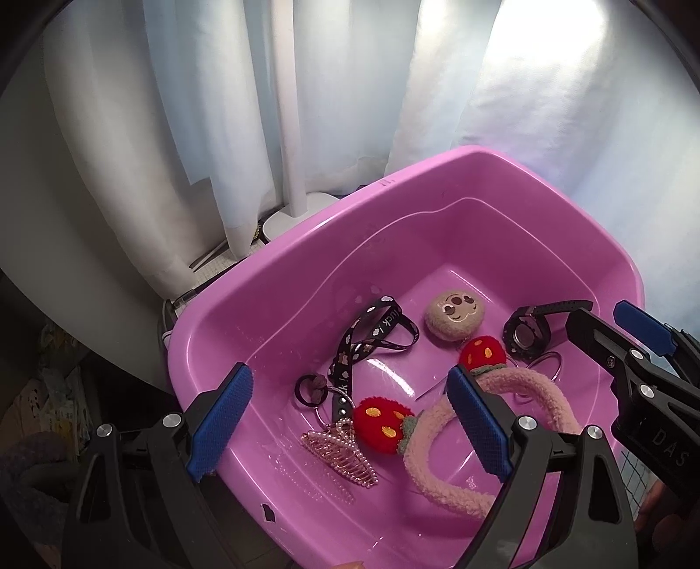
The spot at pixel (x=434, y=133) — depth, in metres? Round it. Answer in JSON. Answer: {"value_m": 0.29}
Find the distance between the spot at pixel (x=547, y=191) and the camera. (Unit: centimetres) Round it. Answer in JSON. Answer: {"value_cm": 21}
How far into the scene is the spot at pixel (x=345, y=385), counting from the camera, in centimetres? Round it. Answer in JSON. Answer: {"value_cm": 27}
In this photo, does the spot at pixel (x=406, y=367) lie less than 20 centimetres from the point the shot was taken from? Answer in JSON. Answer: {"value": false}
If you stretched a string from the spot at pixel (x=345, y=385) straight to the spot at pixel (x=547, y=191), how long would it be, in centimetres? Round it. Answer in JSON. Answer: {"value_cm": 30}
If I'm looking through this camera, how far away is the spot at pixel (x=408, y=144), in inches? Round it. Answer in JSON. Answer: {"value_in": 12}
